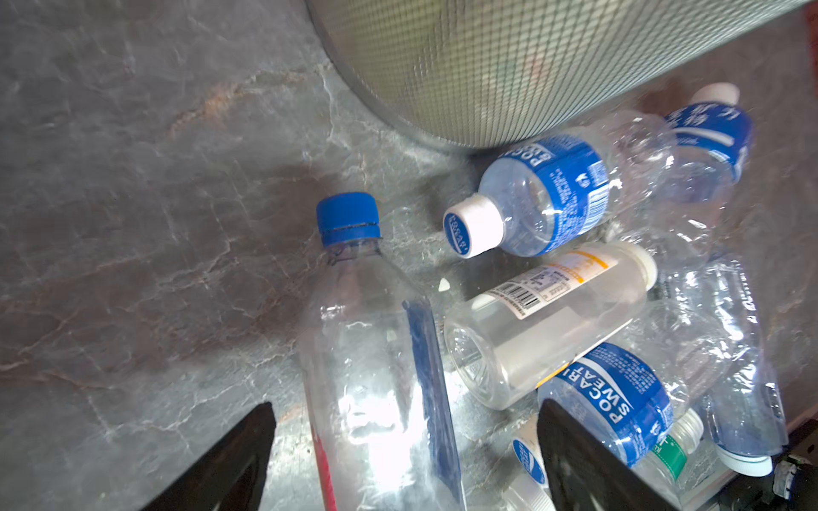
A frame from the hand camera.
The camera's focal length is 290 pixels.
<question>If the Pocari Sweat bottle located at (x=583, y=173) were pushed straight toward the blue-capped bottle located at (x=401, y=442), which way would it move from the camera's view, left or right?</question>
<answer>Left.</answer>
<question>Were the photo reflected across its vertical midline, where would the Pocari Sweat bottle located at (x=583, y=173) end up, left or right?</question>
<answer>Left.</answer>
